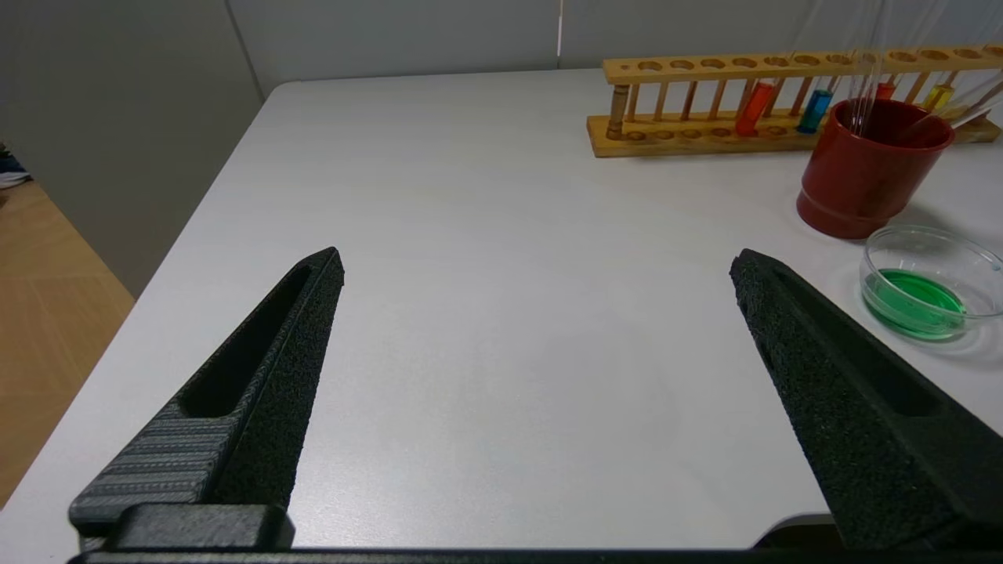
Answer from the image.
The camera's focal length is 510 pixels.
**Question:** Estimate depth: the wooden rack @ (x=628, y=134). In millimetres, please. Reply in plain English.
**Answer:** The z-distance from the camera to the wooden rack @ (x=628, y=134) is 523 millimetres.

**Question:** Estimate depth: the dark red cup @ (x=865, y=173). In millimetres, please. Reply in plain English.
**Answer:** The z-distance from the camera to the dark red cup @ (x=865, y=173) is 376 millimetres.

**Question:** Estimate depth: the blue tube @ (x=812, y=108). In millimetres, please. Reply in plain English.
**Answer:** The z-distance from the camera to the blue tube @ (x=812, y=108) is 500 millimetres.

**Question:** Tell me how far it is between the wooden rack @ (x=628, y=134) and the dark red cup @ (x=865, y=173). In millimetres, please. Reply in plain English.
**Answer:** Measured point to point, the wooden rack @ (x=628, y=134) and the dark red cup @ (x=865, y=173) are 215 millimetres apart.

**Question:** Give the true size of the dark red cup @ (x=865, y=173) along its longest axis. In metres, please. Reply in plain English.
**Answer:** The estimated length of the dark red cup @ (x=865, y=173) is 0.113 metres.

